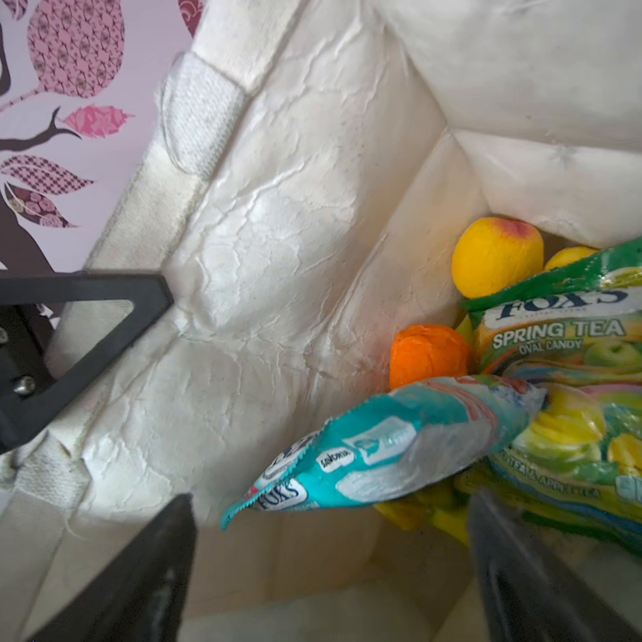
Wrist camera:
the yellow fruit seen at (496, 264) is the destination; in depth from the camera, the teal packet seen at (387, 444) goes farther
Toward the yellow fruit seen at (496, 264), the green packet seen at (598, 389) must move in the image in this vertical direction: up.
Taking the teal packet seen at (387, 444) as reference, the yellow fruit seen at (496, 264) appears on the right side in the photo.
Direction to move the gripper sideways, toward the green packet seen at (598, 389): right.
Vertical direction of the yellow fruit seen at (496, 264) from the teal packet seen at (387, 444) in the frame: up
